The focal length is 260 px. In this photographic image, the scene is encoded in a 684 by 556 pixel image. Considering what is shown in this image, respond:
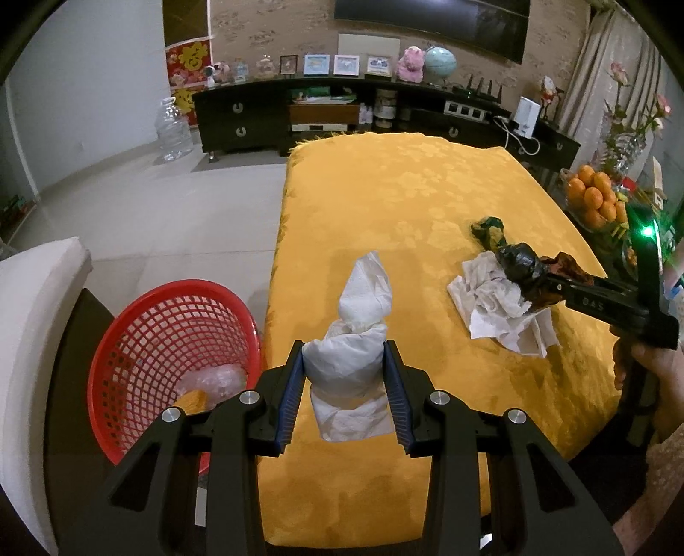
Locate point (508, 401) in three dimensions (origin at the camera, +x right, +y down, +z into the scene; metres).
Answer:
(0.154, 0.108, 0.192)

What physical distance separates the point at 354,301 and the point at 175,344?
28.3cm

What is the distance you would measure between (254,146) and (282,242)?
1208mm

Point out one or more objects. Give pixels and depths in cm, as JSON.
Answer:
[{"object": "white tissue wad", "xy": [355, 338], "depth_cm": 10.7}, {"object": "red basket", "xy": [167, 355], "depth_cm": 28.1}]

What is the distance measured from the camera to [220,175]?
45.34 inches

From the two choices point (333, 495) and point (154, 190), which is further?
point (154, 190)

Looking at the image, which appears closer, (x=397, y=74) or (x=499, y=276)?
(x=499, y=276)

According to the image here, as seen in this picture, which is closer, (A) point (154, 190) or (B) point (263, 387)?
(B) point (263, 387)

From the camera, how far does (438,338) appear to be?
9.19 inches

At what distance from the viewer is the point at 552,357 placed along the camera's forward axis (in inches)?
8.62

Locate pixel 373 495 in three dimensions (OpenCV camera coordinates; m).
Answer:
(0.023, 0.154, 0.147)

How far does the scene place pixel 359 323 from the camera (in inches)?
4.44

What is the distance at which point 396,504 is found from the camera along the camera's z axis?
0.467 feet

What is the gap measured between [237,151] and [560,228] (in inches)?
61.84

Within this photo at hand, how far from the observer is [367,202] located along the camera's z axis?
361 mm

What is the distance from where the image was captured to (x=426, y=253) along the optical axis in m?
0.302

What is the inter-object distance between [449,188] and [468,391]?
341mm

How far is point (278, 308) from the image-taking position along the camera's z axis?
9.71 inches
